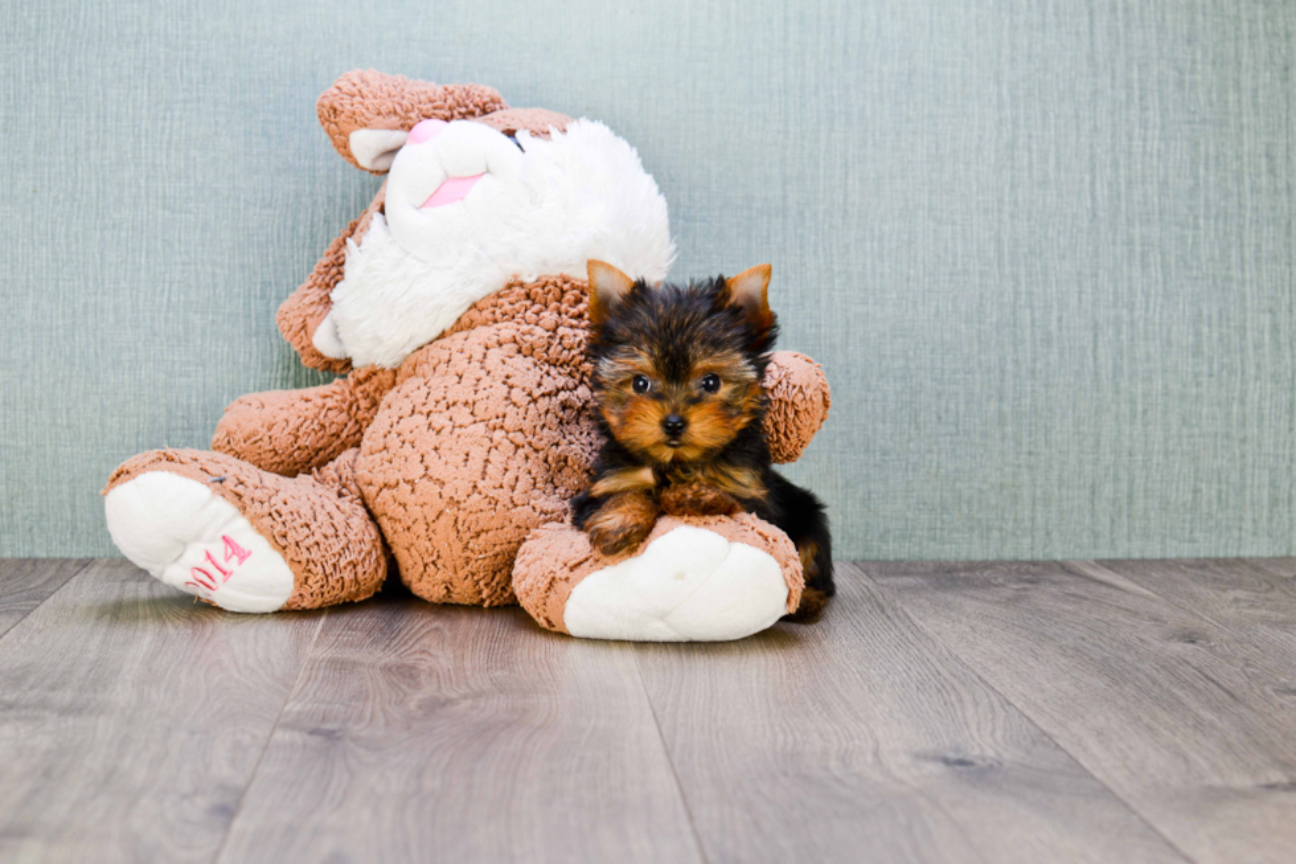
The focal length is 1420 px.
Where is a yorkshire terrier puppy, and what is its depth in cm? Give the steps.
Position in the image: (689, 417)
Edges: (607, 263), (795, 618)
Size in pixels = √((795 − 607)² + (618 − 263)²) = 402 px
True size ≈ 20.6 cm
Distance = focal length × true size / size in pixels = 1420 × 20.6 / 402 = 72.8 cm
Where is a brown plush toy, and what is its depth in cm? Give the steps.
Position in the image: (459, 394)
Edges: (221, 606), (660, 204)
Size in pixels = √((660 − 221)² + (606 − 204)²) = 595 px
True size ≈ 34.3 cm
Distance = focal length × true size / size in pixels = 1420 × 34.3 / 595 = 81.9 cm
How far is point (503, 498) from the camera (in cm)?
78.8
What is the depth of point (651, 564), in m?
0.717
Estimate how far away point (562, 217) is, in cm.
82.2
